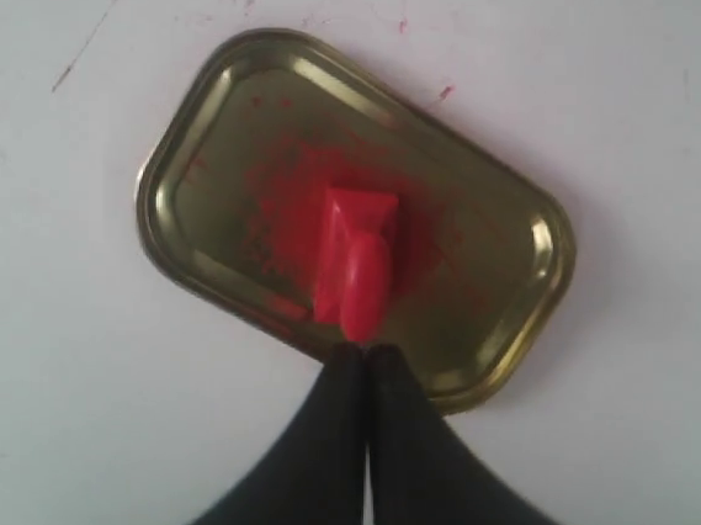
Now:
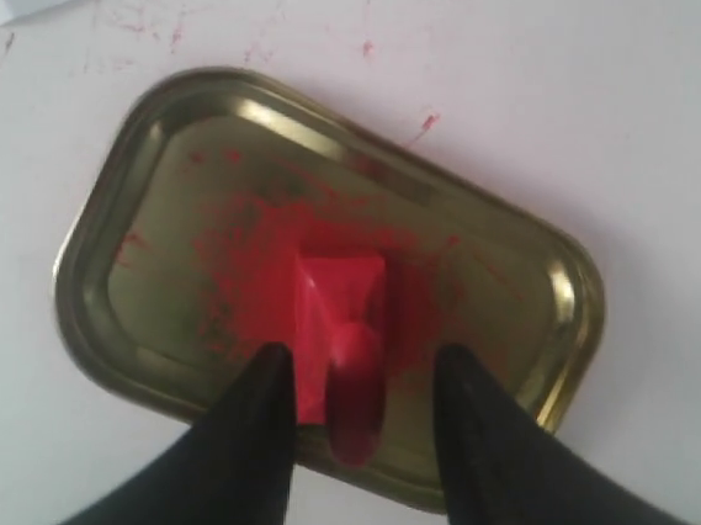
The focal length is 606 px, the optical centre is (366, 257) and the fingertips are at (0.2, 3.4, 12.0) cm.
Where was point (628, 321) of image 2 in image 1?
[595, 275]
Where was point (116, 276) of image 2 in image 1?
[182, 191]
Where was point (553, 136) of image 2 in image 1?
[550, 114]
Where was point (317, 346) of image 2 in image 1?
[338, 256]
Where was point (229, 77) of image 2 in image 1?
[289, 37]
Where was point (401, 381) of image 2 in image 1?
[400, 305]
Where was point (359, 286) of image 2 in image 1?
[376, 215]
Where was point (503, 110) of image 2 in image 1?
[510, 88]
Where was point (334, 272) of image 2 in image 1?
[356, 202]
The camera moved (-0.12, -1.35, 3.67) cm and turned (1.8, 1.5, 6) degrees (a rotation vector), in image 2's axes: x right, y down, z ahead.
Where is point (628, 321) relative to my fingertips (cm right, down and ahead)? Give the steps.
Match in image 1: (595, 275)
Lens distortion: small
With the camera's turn undone = (595, 275) rotated by (-1.8, -1.5, -6) degrees = (579, 271)
Parallax in y = 271 - 321 = -50 px
Pixels from centre = 271 - 257 = 14 px
Depth = (focal length * move down - pixels from centre * move ahead) / parallax = (606 * (-1.35) - 14 * 3.67) / (-50) = (-818.1 - 51.38) / (-50) = -869.48 / (-50) = 17.4 cm
Right of the camera = (x - centre x) * depth / focal length = (628 - 366) * 17.4 / 606 = 7.5 cm
Down from the camera = (y - centre y) * depth / focal length = (321 - 257) * 17.4 / 606 = 1.8 cm
From the fingertips = (right, down, depth) - fingertips = (7.5, 1.8, 17.4) - (0.2, 3.4, 12.0) = (7.3, -1.6, 5.4) cm
Is that point where the fingertips would close? no
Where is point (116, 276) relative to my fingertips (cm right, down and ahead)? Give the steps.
Match in image 1: (182, 191)
Lens distortion: small
With the camera's turn undone = (182, 191) rotated by (-1.8, -1.5, -6) degrees = (160, 230)
Parallax in y = 230 - 276 = -46 px
Pixels from centre = 230 - 257 = -27 px
Depth = (focal length * move down - pixels from centre * move ahead) / parallax = (606 * (-1.35) - (-27) * 3.67) / (-46) = (-818.1 - (-99.09)) / (-46) = -719.01 / (-46) = 15.6 cm
Right of the camera = (x - centre x) * depth / focal length = (116 - 366) * 15.6 / 606 = -6.4 cm
Down from the camera = (y - centre y) * depth / focal length = (276 - 257) * 15.6 / 606 = 0.5 cm
From the fingertips = (right, down, depth) - fingertips = (-6.4, 0.5, 15.6) - (0.2, 3.4, 12.0) = (-6.6, -2.9, 3.6) cm
Is that point where the fingertips would close? no
